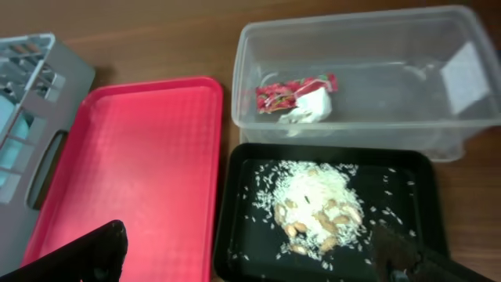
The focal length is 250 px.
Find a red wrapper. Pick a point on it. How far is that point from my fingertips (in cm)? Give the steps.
Where the fingertips would meet: at (247, 233), depth ≈ 9.5 cm
Red wrapper: at (279, 95), depth ≈ 42.6 cm
Forward = object depth - fingertip depth = 42.6 - 9.5 = 33.1 cm
Right of the fingertips ≈ 5.2 cm
Down from the fingertips ≈ -11.1 cm
Distance = √(forward² + right² + down²) = √(33.1² + 5.2² + (-11.1)²) = 35.3 cm
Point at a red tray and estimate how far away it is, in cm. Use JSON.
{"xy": [136, 173], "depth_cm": 42.9}
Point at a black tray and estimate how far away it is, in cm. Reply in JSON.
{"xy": [246, 237], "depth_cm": 35.4}
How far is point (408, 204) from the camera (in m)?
0.337
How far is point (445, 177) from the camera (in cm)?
34.6
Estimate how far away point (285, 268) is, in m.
0.330
